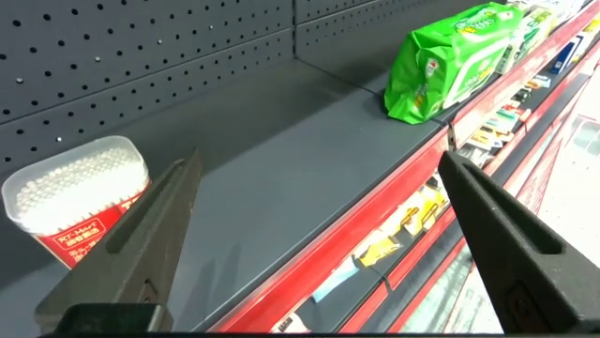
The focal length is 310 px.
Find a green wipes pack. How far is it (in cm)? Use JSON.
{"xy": [450, 61], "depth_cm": 33.3}
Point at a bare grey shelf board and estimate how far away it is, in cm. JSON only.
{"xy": [280, 141], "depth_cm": 38.7}
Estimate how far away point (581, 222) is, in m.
1.51
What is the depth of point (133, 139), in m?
0.39
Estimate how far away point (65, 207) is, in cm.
21.8
